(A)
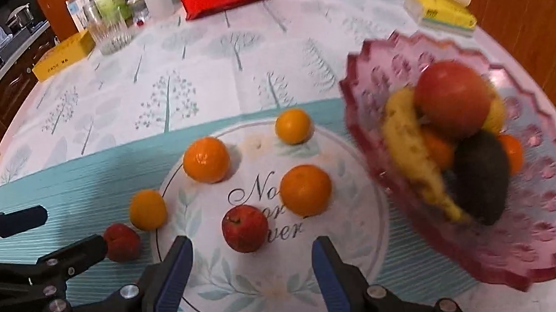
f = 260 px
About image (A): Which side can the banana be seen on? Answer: right
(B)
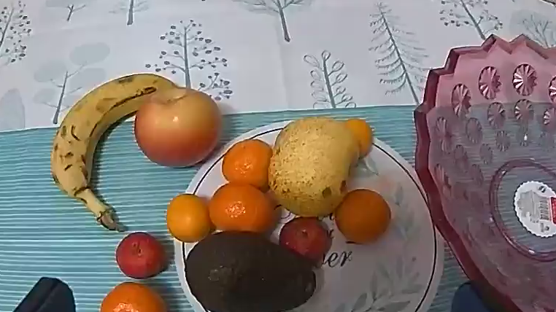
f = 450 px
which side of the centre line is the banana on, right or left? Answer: left
